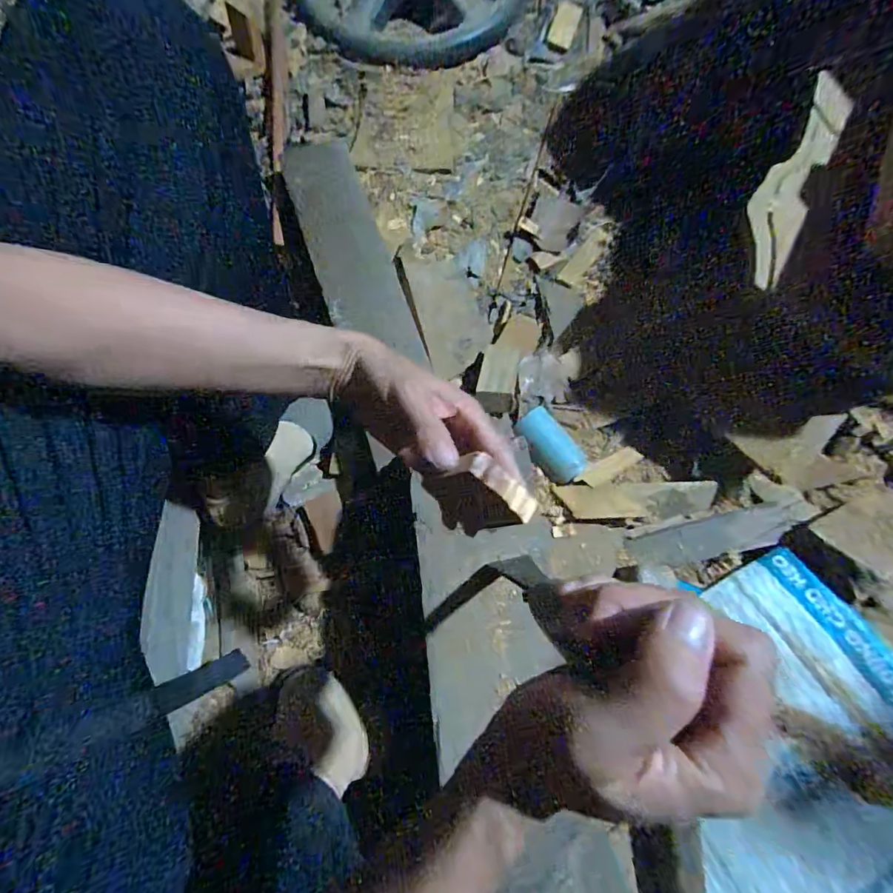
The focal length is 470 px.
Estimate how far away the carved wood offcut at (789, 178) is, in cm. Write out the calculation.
Edge pixels: (841, 86), (755, 282)
Actual span ≈ 21.7 cm
Span in the image = √((841 − 755)² + (282 − 86)²) = 214 px
Distance = focal length × actual span ÷ span in the image = 470 × 21.7 ÷ 214 = 47.7 cm
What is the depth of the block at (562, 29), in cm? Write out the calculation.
Edge pixels: (572, 2), (554, 50)
Actual span ≈ 8.5 cm
Span in the image = √((572 − 554)² + (50 − 2)²) = 51 px
Distance = focal length × actual span ÷ span in the image = 470 × 8.5 ÷ 51 = 78.3 cm
